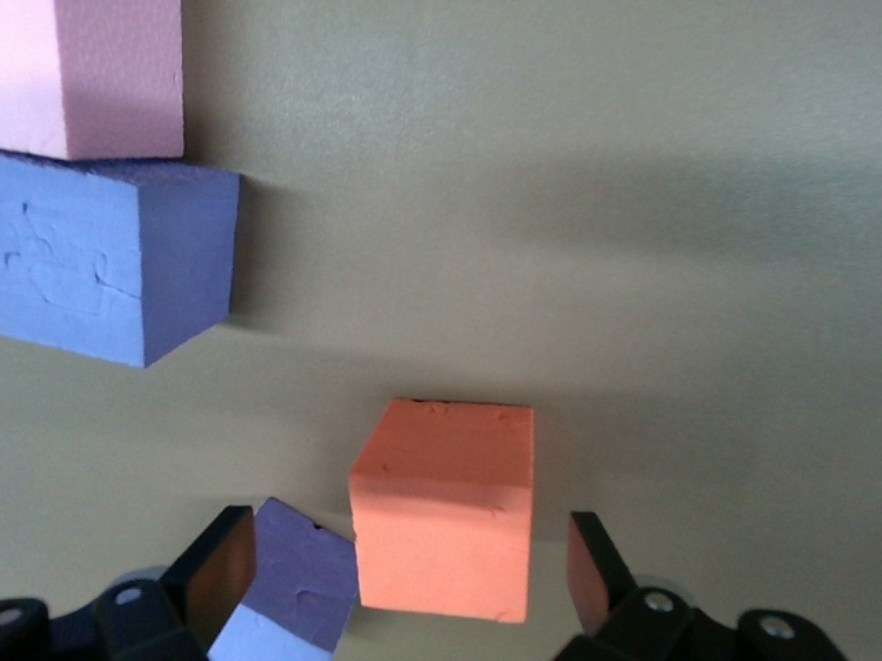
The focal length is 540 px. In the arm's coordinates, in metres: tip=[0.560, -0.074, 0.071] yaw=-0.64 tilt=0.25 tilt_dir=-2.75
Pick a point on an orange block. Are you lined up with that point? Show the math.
Orange block: at (443, 474)
Spot straight below the gripper: (421, 503)
Offset right in the image ≈ 0.008 m
Offset up in the image ≈ 0.010 m
Image right, in the arm's axes = (cos(yaw), sin(yaw)) = (cos(-0.64), sin(-0.64)) = (0.802, -0.597)
Image up, in the arm's axes = (-sin(yaw), cos(yaw)) = (0.597, 0.802)
Move = offset right × image right + offset up × image up = 0.008 × (0.802, -0.597) + 0.010 × (0.597, 0.802) = (0.012, 0.003) m
Target = tip + move = (0.560, -0.074) + (0.012, 0.003) = (0.572, -0.071) m
Distance to move = √(0.012² + 0.003²) = 0.012 m
Lined up (within 0.02 m)? 0.012 < 0.02, so yes
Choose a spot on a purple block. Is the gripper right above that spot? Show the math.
Purple block: at (305, 588)
Spot straight below the gripper: (421, 503)
Offset right in the image ≈ -0.058 m
Offset up in the image ≈ -0.066 m
Image right, in the arm's axes = (cos(yaw), sin(yaw)) = (cos(-0.64), sin(-0.64)) = (0.802, -0.597)
Image up, in the arm's axes = (-sin(yaw), cos(yaw)) = (0.597, 0.802)
Move = offset right × image right + offset up × image up = -0.058 × (0.802, -0.597) + (-0.066) × (0.597, 0.802) = (-0.086, -0.018) m
Target = tip + move = (0.560, -0.074) + (-0.086, -0.018) = (0.474, -0.092) m
Distance to move = √((-0.086)² + (-0.018)²) = 0.088 m
Lined up (within 0.02 m)? 0.088 ≥ 0.02, so no
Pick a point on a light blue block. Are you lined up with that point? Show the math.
Light blue block: at (117, 247)
Spot straight below the gripper: (421, 503)
Offset right in the image ≈ -0.092 m
Offset up in the image ≈ 0.087 m
Image right, in the arm's axes = (cos(yaw), sin(yaw)) = (cos(-0.64), sin(-0.64)) = (0.802, -0.597)
Image up, in the arm's axes = (-sin(yaw), cos(yaw)) = (0.597, 0.802)
Move = offset right × image right + offset up × image up = -0.092 × (0.802, -0.597) + 0.087 × (0.597, 0.802) = (-0.022, 0.125) m
Target = tip + move = (0.560, -0.074) + (-0.022, 0.125) = (0.538, 0.051) m
Distance to move = √((-0.022)² + 0.125²) = 0.127 m
Lined up (within 0.02 m)? 0.127 ≥ 0.02, so no
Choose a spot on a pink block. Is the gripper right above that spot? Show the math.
Pink block: at (90, 68)
Spot straight below the gripper: (421, 503)
Offset right in the image ≈ -0.098 m
Offset up in the image ≈ 0.139 m
Image right, in the arm's axes = (cos(yaw), sin(yaw)) = (cos(-0.64), sin(-0.64)) = (0.802, -0.597)
Image up, in the arm's axes = (-sin(yaw), cos(yaw)) = (0.597, 0.802)
Move = offset right × image right + offset up × image up = -0.098 × (0.802, -0.597) + 0.139 × (0.597, 0.802) = (0.004, 0.170) m
Target = tip + move = (0.560, -0.074) + (0.004, 0.170) = (0.564, 0.096) m
Distance to move = √(0.004² + 0.170²) = 0.170 m
Lined up (within 0.02 m)? 0.170 ≥ 0.02, so no
